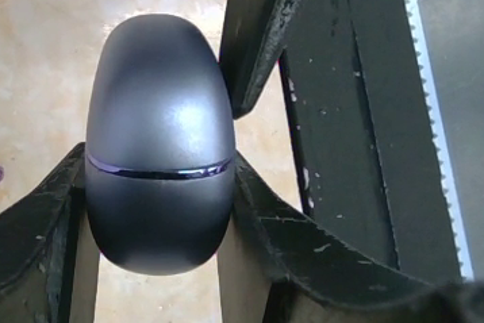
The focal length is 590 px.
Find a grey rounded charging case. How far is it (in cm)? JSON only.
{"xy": [161, 125], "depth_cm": 10.1}
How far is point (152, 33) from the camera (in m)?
0.117
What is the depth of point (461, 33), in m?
0.484
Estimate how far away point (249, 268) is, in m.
0.098
